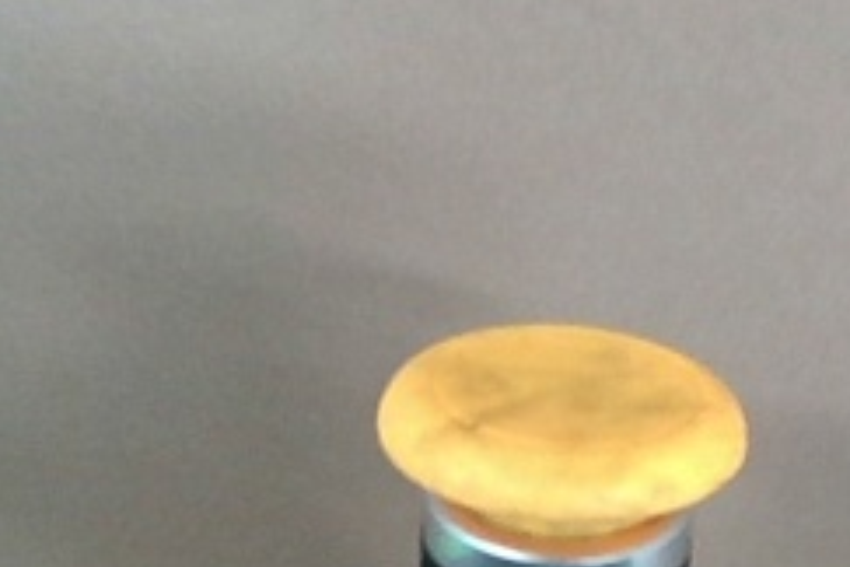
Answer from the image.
the button seen at (557, 432) width, estimated:
38 mm
depth to the button seen at (557, 432):
140 mm
